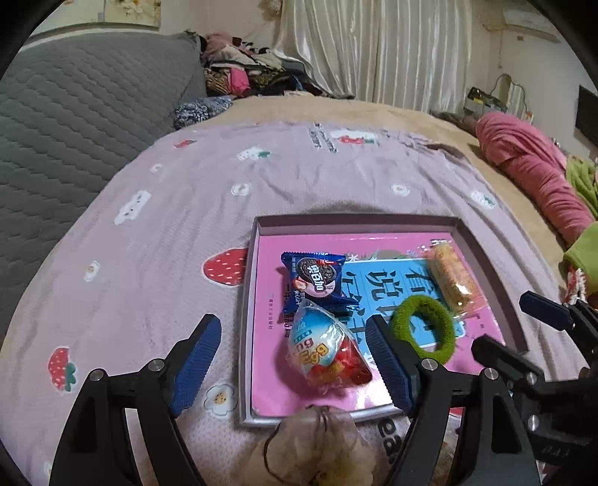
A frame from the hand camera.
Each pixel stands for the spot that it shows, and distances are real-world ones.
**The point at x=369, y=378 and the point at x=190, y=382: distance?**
Close to 12.6 centimeters.

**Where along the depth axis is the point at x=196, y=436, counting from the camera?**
Approximately 13.2 centimeters.

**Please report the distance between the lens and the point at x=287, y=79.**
Roughly 133.0 centimeters from the viewpoint.

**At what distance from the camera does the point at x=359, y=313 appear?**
About 22.2 centimeters.

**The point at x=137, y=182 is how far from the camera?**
Roughly 39.5 centimeters.

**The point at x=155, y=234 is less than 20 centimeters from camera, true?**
nope

